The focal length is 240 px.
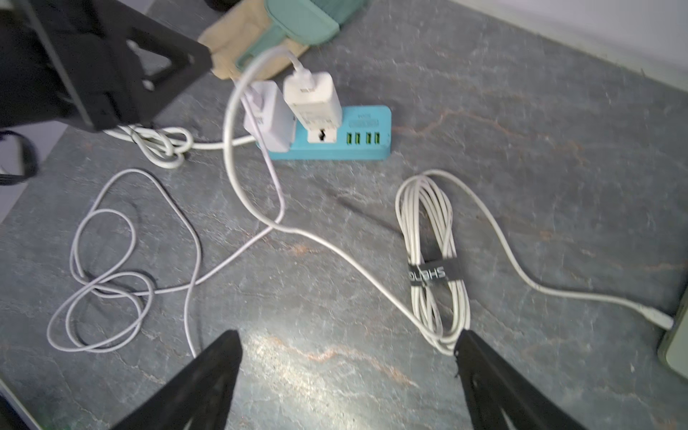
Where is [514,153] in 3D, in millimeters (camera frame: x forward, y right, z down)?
(270, 191, -60)

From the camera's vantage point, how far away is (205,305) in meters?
0.290

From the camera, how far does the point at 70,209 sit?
33.9 cm

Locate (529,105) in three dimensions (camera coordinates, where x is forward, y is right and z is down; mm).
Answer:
(276, 214, -113)

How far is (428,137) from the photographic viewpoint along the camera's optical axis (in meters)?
0.286

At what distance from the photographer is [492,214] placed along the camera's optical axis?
0.262 meters

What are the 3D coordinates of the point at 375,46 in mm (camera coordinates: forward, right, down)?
(313, 42, -200)

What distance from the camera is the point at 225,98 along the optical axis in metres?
0.333

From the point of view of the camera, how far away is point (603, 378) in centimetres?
22.7

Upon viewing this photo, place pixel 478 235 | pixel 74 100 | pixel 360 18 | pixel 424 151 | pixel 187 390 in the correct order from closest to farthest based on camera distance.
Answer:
pixel 187 390 < pixel 74 100 < pixel 478 235 < pixel 424 151 < pixel 360 18

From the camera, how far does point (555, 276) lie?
245 mm

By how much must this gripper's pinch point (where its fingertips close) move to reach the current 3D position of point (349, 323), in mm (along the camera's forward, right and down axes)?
(170, 6, 64)

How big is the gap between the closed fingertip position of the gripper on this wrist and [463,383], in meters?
0.048

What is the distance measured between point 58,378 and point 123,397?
9.5 cm

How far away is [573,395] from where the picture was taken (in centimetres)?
22.8

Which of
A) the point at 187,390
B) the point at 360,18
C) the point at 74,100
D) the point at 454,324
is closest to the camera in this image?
the point at 187,390

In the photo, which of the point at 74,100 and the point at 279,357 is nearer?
the point at 74,100

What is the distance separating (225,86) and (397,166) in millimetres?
260

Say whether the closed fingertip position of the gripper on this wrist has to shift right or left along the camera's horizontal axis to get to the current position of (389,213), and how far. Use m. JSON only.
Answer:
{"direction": "right", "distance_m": 0.052}

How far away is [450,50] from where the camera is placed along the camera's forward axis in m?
0.299

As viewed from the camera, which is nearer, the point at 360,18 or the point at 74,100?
the point at 74,100

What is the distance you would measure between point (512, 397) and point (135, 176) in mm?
438

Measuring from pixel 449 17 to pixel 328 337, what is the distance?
1.288 feet

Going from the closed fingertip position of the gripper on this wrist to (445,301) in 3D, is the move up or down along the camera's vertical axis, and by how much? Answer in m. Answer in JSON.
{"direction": "down", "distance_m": 0.035}

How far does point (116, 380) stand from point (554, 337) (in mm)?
490

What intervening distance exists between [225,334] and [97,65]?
0.151 m

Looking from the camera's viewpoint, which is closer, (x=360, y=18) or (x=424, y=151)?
(x=424, y=151)
